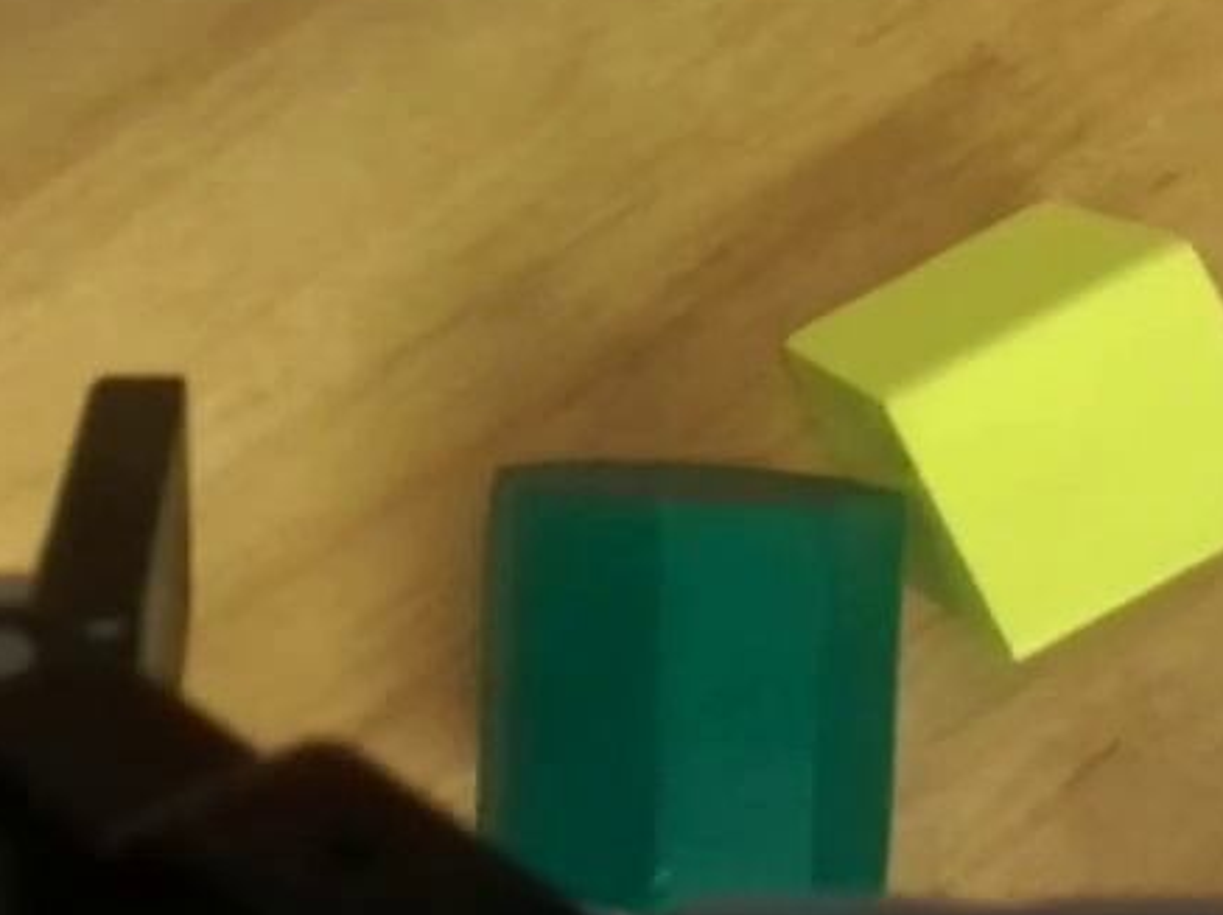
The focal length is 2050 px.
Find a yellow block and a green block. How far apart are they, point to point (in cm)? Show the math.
Yellow block: pixel (1081, 429), depth ~ 19.2 cm
Green block: pixel (692, 692), depth ~ 18.4 cm
Offset in the image plane ~ 4.4 cm
Depth offset = 19.2 - 18.4 = 0.8 cm
Straight-line distance = sqrt(offset in the image plane**2 + depth offset**2) = sqrt(4.4**2 + 0.8**2) = 4.5 cm
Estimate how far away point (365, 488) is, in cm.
21.7
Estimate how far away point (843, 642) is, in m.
0.186
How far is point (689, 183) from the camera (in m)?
0.221
